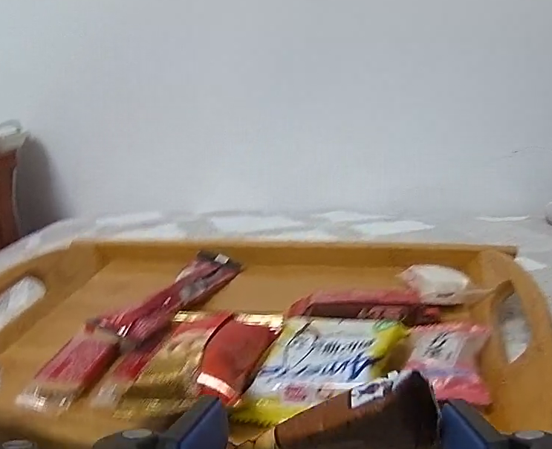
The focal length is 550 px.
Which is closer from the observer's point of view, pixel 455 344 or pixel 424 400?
pixel 424 400

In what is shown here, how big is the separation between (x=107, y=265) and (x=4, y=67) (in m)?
0.518

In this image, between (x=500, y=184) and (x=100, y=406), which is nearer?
(x=100, y=406)

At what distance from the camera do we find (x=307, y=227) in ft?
1.997

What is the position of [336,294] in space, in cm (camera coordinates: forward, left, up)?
(34.7, -3.8, -4.4)

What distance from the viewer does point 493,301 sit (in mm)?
327

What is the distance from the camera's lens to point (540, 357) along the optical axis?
0.234m

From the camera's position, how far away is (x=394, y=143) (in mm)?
691

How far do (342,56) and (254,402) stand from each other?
0.524 m

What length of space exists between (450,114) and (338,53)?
0.524 ft

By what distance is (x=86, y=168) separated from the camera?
2.633 ft

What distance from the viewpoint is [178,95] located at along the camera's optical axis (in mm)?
738

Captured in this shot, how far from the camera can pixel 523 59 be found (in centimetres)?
61.9

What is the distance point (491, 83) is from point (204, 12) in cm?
37.9

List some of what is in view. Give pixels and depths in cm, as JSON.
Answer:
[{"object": "brown bar", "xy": [360, 432], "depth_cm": 12.7}]

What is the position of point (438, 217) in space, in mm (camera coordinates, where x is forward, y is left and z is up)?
(656, -197, 10)

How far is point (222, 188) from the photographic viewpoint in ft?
2.500

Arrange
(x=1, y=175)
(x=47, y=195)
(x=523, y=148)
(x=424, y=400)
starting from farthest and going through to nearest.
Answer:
(x=47, y=195) → (x=1, y=175) → (x=523, y=148) → (x=424, y=400)
